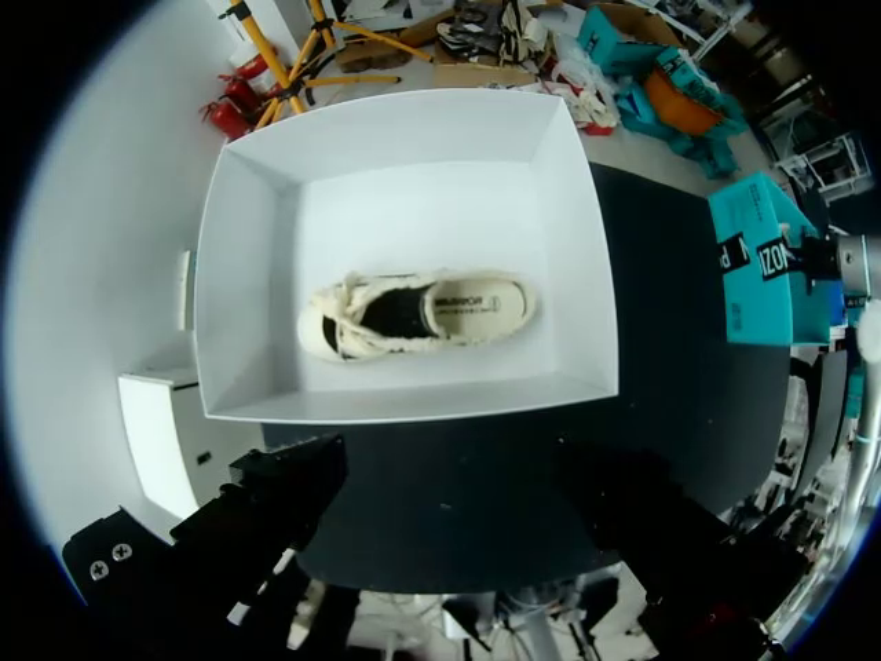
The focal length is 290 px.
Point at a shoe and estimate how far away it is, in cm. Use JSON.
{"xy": [362, 317], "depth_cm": 27.9}
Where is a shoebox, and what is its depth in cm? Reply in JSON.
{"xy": [430, 179], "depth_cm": 33.8}
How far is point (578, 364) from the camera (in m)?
0.278
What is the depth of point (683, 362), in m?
0.348
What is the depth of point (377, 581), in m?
0.347
